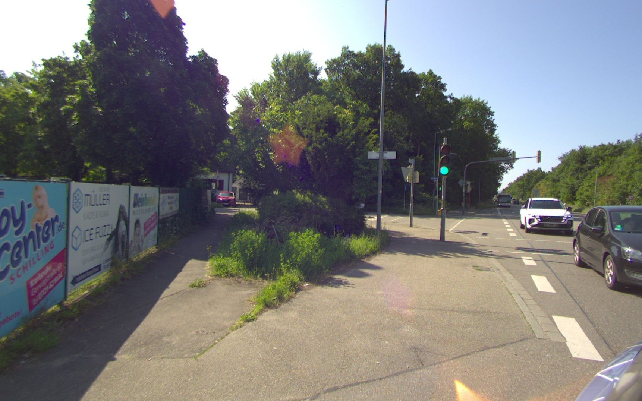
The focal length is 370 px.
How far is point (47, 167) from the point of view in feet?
68.5

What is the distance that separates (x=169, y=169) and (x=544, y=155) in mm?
34720

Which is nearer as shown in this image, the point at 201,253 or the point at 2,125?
the point at 201,253

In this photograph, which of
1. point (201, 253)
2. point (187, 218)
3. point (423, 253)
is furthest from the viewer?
point (187, 218)

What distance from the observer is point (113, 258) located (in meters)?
6.13

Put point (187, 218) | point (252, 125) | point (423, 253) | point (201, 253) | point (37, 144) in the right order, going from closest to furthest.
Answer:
point (201, 253) < point (423, 253) < point (187, 218) < point (252, 125) < point (37, 144)

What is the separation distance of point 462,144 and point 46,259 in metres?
60.2

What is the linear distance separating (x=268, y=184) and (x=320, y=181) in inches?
81.0

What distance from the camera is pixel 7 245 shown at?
11.0 ft

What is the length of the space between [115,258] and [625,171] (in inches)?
3044

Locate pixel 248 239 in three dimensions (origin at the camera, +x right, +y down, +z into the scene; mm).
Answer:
(-1409, 718, 7164)

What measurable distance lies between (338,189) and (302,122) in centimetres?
304

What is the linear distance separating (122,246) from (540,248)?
11478mm

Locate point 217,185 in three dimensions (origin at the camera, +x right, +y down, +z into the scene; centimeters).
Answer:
(-938, -129, 3340)

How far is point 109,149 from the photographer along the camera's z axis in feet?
46.4

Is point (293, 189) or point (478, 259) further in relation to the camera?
point (293, 189)

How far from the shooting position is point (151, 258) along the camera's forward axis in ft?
26.3

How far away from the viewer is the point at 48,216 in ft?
13.4

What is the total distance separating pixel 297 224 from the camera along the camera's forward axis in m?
9.63

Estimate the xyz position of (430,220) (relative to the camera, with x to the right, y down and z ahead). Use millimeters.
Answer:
(7035, 1247, 23965)

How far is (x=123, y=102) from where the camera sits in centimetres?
1340

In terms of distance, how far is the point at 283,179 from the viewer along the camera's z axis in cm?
1370

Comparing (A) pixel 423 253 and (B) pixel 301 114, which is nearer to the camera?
(A) pixel 423 253
